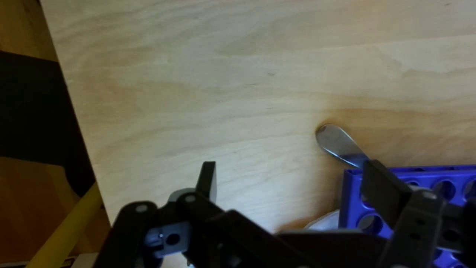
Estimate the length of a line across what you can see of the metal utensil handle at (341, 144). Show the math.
Actual size ≈ 2.5 cm
Edge pixels: (333, 156), (349, 135)
Size in the image = √((349 − 333)² + (156 − 135)²) = 26 px
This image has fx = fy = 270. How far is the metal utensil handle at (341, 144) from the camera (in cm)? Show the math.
Depth = focal length × actual size / size in the image = 270 × 2.5 / 26 = 26.0 cm
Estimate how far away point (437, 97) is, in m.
0.257
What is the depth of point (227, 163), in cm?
27.1
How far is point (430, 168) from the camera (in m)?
0.273
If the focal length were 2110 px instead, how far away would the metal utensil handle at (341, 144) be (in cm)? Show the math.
Depth = focal length × actual size / size in the image = 2110 × 2.5 / 26 = 202.9 cm
